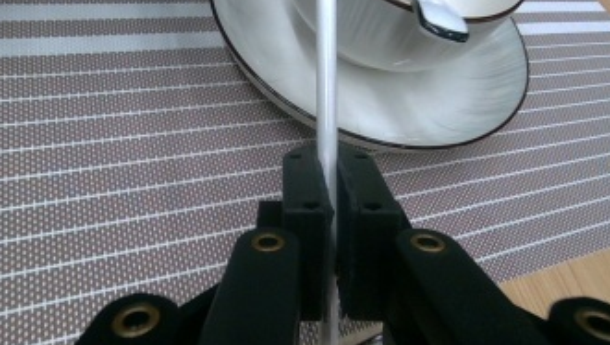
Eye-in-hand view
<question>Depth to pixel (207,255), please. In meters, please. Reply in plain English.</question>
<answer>The estimated depth of pixel (207,255) from the camera is 0.159 m.</answer>
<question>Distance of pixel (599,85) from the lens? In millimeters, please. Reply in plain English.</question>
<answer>Seen from the camera, pixel (599,85) lies at a depth of 293 mm.</answer>
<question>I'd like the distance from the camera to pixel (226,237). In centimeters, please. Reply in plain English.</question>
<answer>Measured from the camera, pixel (226,237) is 16.5 cm away.</answer>
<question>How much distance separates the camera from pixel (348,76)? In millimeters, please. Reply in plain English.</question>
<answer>Pixel (348,76) sits 217 mm from the camera.</answer>
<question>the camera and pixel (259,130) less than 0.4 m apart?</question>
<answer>Yes.</answer>
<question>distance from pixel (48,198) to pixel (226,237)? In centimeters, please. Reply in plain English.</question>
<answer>The direct distance between pixel (48,198) and pixel (226,237) works out to 7.1 cm.</answer>
